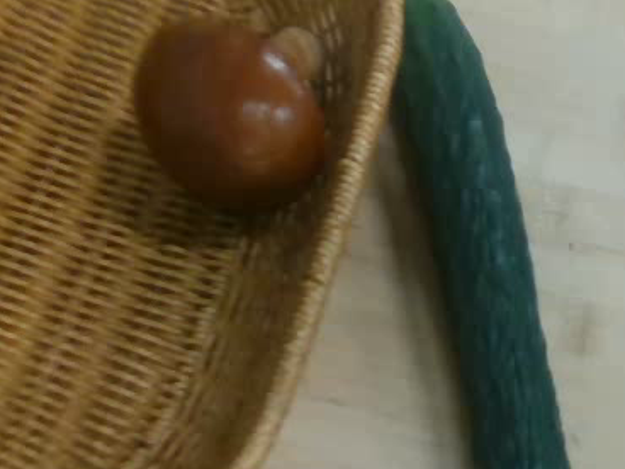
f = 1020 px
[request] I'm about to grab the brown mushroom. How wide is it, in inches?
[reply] 2.7
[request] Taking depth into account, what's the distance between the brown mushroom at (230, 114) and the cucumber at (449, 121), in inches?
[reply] 3.4
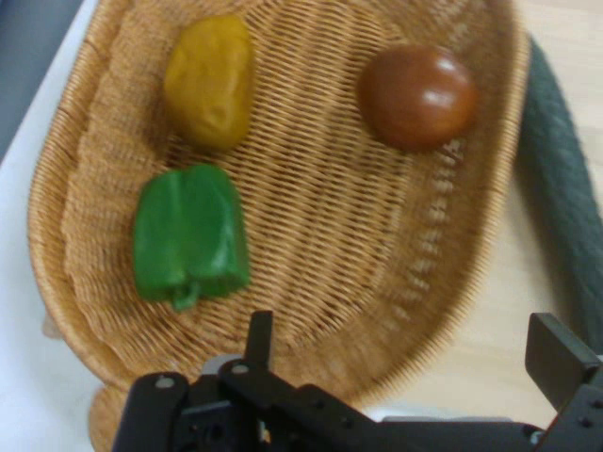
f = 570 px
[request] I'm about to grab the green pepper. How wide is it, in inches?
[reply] 2.5
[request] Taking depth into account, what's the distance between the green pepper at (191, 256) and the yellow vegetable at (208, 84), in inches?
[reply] 4.4
